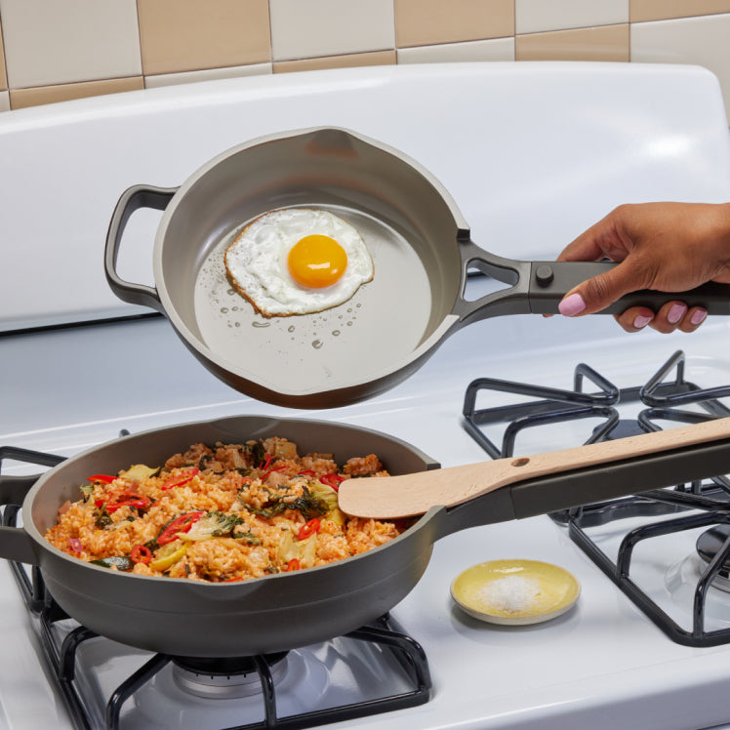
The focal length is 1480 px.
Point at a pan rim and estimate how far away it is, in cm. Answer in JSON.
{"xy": [204, 584], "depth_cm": 81.8}
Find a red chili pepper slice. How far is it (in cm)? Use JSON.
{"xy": [179, 527], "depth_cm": 93.1}
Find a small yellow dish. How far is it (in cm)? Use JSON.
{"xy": [515, 591], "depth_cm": 96.1}
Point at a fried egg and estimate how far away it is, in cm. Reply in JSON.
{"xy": [299, 261], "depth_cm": 108.5}
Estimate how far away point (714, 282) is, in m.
1.075
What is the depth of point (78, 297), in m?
1.220
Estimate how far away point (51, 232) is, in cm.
121.7
